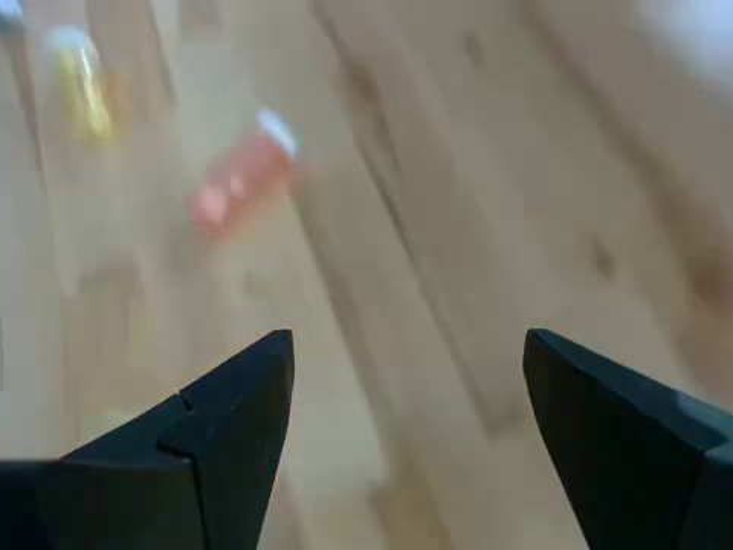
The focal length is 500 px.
Input: Tell me which of the red bottle at (242, 182) and point (510, 514) sits nearer to the lens.
Output: point (510, 514)
Input: Can you tell me whether point (83, 167) or point (214, 355) is closer to the camera?
Output: point (214, 355)
Input: Relative to the camera, is point (167, 107) farther off than point (519, 318)? True or false?
Output: true
Input: Distance, the red bottle at (242, 182) to point (83, 167)?
Output: 0.102 metres
Input: Measure point (167, 107) to point (327, 511), straight line.
Output: 0.238 metres
